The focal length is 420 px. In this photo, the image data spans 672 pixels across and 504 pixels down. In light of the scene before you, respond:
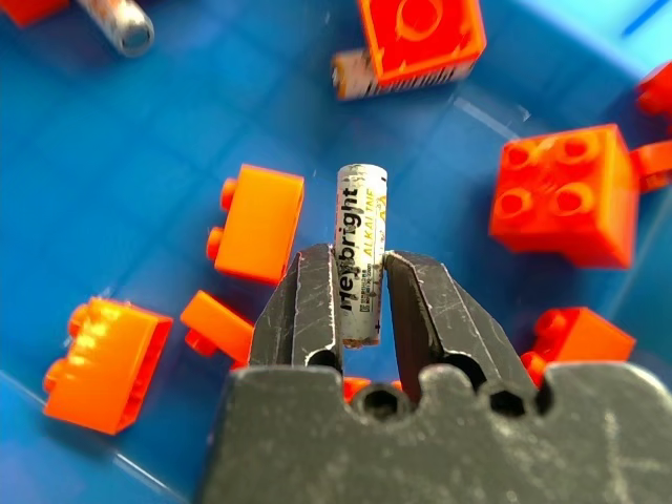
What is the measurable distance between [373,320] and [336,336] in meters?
0.042

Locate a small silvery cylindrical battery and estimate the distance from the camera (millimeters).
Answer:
[361,244], 110 millimeters

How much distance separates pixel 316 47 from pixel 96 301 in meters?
0.125

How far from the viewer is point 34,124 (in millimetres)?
156

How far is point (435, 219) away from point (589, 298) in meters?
0.064

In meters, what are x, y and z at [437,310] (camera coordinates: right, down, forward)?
(0.019, 0.011, 0.075)

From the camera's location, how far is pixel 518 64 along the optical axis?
6.39 inches

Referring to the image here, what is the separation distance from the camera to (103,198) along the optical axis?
0.507 feet

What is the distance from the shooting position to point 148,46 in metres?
0.161

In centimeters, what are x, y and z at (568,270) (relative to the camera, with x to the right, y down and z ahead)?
(8.9, 0.7, 15.5)

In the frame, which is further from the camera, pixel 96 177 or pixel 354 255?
pixel 96 177

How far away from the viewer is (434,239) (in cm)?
15.6

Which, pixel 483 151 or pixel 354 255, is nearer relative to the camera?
pixel 354 255

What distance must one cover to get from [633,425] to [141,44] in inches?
7.36

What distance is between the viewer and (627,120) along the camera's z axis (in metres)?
0.161

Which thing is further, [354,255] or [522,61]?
[522,61]

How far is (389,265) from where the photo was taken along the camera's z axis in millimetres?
111

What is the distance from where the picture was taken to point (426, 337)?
7.1cm
